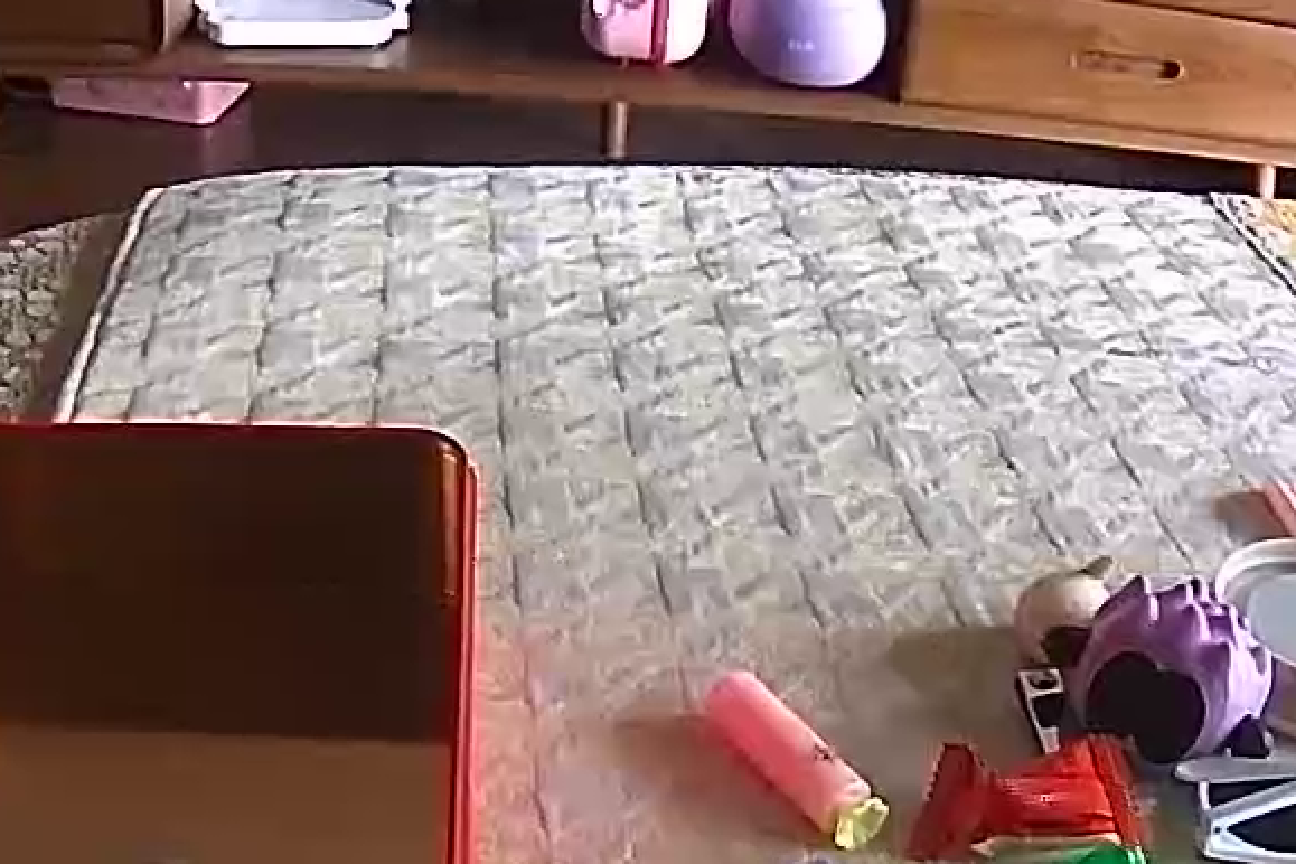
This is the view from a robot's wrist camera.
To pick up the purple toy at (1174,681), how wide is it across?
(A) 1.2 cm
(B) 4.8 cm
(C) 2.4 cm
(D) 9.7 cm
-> B
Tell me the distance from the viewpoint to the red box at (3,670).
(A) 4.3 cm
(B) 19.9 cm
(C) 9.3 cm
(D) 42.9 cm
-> D
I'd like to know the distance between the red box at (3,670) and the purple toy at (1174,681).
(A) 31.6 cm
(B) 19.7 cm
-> A
